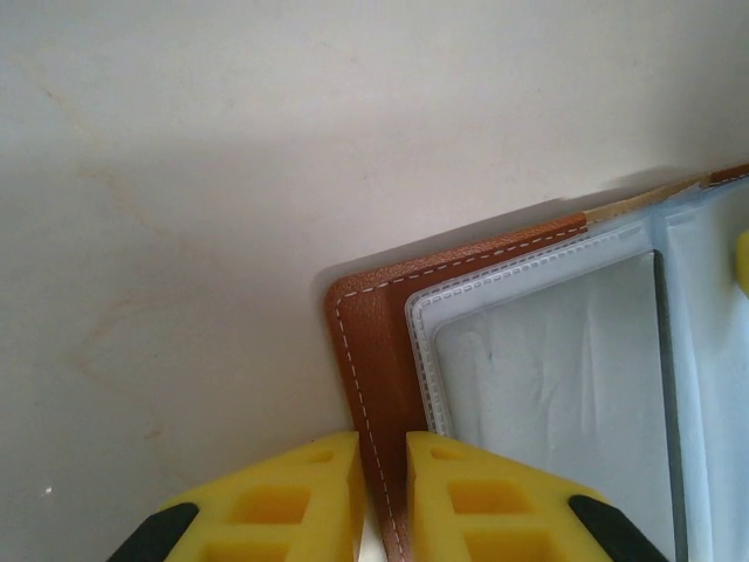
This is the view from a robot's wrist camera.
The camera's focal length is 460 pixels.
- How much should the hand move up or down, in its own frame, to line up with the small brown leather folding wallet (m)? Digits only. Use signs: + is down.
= -0.015
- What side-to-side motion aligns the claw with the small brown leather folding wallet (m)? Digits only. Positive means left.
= -0.002
